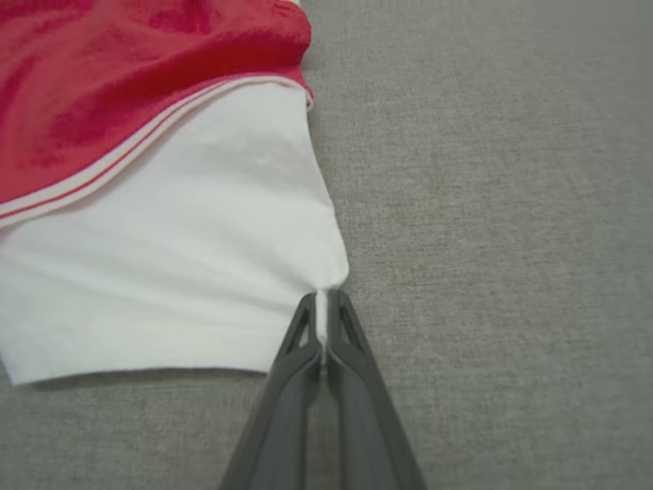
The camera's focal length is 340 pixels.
Ranking the point at (122, 47) and the point at (374, 46) by distance from the camera, which comes out farther? -> the point at (374, 46)
Give the depth of the point at (69, 125) relative to the camera. -> approx. 14.1 cm
If I'm looking through this camera, how far away is the point at (498, 226)? -> approx. 11.9 cm
